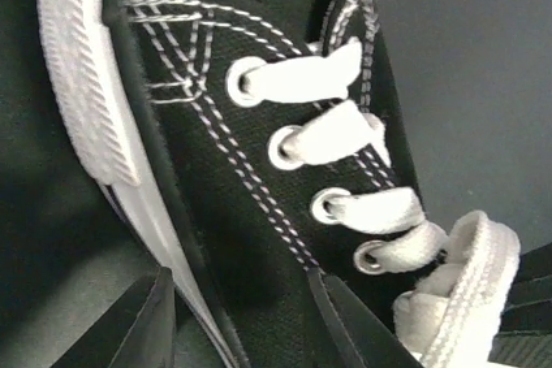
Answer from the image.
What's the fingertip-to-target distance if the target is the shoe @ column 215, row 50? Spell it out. five centimetres
